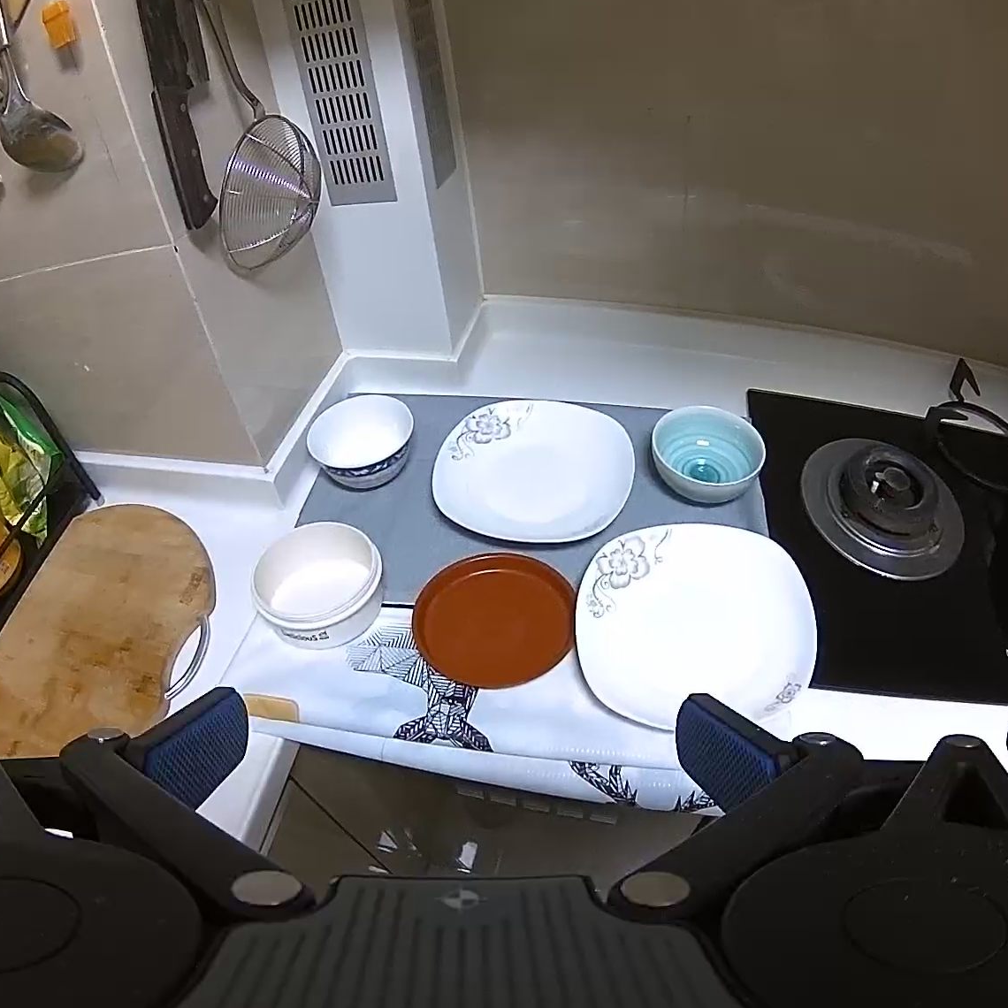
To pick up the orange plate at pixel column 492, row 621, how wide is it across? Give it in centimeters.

14.5 centimeters

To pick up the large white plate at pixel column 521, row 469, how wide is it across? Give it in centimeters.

20.9 centimeters

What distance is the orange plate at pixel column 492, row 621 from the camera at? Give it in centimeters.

Looks like 60.3 centimeters.

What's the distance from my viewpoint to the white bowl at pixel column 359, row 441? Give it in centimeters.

The depth is 70.8 centimeters.

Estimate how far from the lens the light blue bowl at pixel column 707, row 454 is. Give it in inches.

The depth is 27.3 inches.

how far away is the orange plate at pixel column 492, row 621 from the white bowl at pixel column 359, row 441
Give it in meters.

Approximately 0.250 meters.

